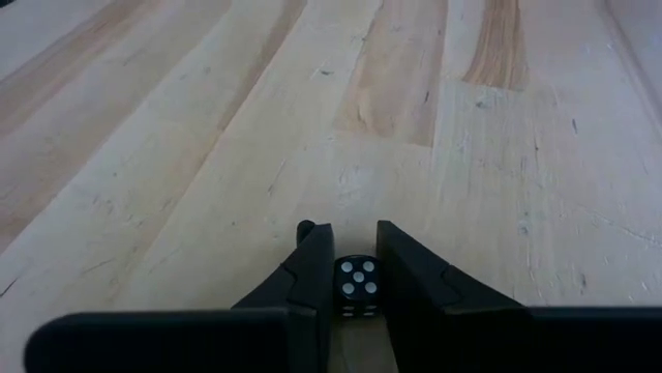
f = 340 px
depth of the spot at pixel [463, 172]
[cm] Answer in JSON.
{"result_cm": 12.8}
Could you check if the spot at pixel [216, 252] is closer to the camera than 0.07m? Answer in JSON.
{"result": false}
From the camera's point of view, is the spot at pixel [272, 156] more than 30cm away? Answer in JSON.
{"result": false}
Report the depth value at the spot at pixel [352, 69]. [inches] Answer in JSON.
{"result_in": 6.6}
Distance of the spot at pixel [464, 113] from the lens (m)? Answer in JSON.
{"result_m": 0.147}
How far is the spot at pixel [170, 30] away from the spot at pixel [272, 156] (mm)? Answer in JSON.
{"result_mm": 119}
